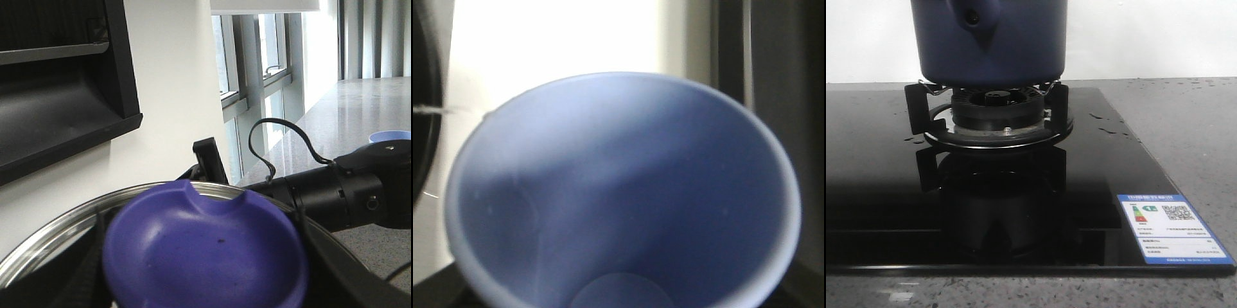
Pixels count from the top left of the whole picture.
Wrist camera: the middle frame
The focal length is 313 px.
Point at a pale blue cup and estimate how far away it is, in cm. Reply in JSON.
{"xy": [626, 192], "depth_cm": 13.6}
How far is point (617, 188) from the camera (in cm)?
13.4
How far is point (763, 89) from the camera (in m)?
0.291
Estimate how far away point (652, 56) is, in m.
0.354
